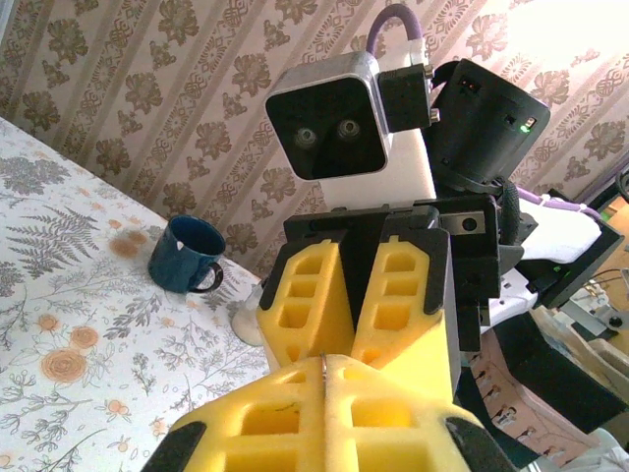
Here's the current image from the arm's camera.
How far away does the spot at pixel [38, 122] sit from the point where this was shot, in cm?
69.3 cm
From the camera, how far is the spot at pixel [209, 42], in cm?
62.7 cm
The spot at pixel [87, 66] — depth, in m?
0.649 m
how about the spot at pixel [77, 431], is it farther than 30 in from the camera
no
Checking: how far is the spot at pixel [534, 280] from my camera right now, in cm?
46.0 cm
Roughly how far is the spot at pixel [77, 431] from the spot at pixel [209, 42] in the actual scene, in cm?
57.2 cm
